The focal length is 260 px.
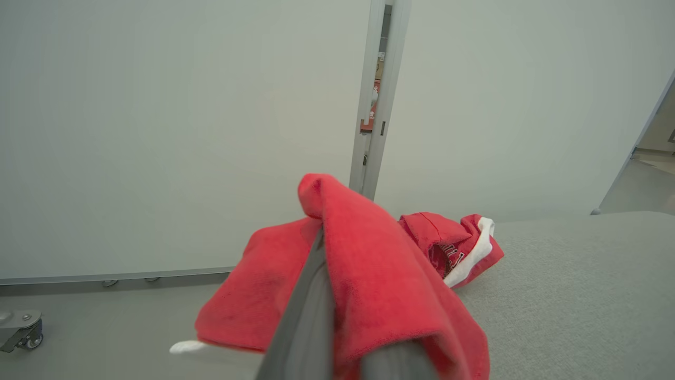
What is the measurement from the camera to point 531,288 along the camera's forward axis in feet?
1.16

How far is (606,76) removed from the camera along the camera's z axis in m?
0.70

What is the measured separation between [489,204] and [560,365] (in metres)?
0.65

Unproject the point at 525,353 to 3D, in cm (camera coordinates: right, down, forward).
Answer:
(20.0, 17.5, 26.6)

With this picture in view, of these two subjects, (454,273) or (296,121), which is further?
(296,121)

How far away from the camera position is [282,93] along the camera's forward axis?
56.1cm

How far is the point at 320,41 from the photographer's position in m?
0.53

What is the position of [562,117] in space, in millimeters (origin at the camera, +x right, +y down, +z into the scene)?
(664, -209, 738)

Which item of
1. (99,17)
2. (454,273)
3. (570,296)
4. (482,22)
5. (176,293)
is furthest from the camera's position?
(176,293)

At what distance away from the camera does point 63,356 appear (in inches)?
20.26

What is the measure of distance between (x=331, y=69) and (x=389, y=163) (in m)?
0.28

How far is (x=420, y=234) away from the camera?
29.0cm

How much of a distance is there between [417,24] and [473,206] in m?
0.56

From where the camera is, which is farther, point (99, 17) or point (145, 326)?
point (145, 326)

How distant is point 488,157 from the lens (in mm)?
745

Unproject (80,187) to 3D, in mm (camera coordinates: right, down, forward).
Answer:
(-567, -3, 549)

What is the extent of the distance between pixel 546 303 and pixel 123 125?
78.9 centimetres

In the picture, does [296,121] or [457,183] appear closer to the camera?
[296,121]

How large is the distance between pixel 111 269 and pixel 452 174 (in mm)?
964

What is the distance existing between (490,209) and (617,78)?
0.53 meters

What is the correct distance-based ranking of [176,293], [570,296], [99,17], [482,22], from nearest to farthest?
[570,296] < [99,17] < [482,22] < [176,293]

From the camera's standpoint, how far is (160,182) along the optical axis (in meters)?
0.58

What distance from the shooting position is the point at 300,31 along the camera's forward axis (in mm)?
509
